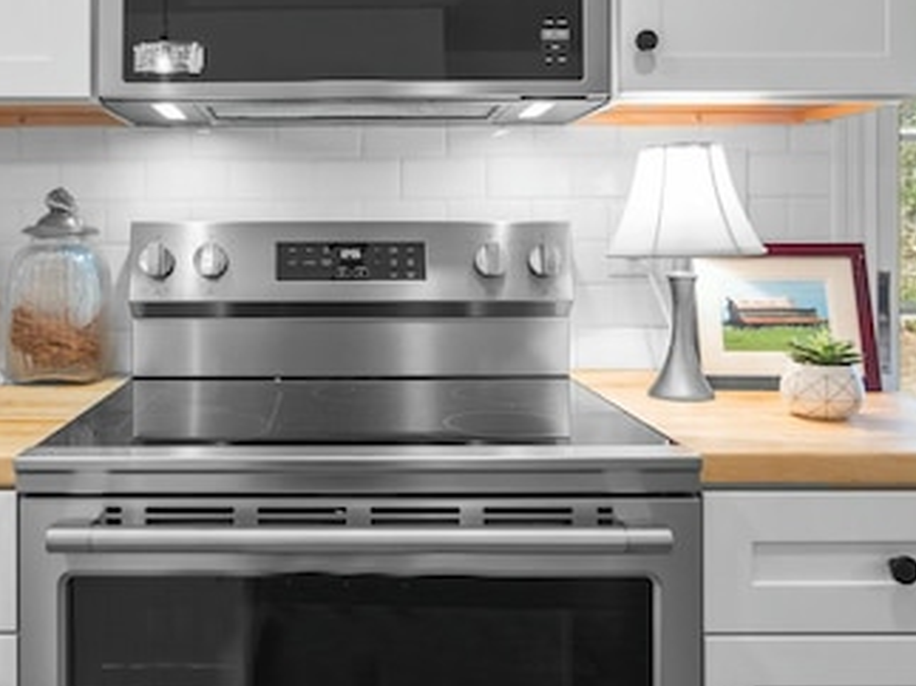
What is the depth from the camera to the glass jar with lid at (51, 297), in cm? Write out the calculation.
Edges: (56, 187), (56, 384)
Actual size parallel to the image plane ≈ 35.9 cm
Size in the image = 384 - 187 = 197 px
Focal length ≈ 1080 px
Depth = focal length × actual size / size in the image = 1080 × 35.9 / 197 = 196.8 cm
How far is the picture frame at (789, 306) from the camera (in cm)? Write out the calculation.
Edges: (699, 318), (876, 318)
Actual size parallel to the image plane ≈ 32.0 cm
Size in the image = 876 - 699 = 177 px
Depth = focal length × actual size / size in the image = 1080 × 32.0 / 177 = 195.3 cm
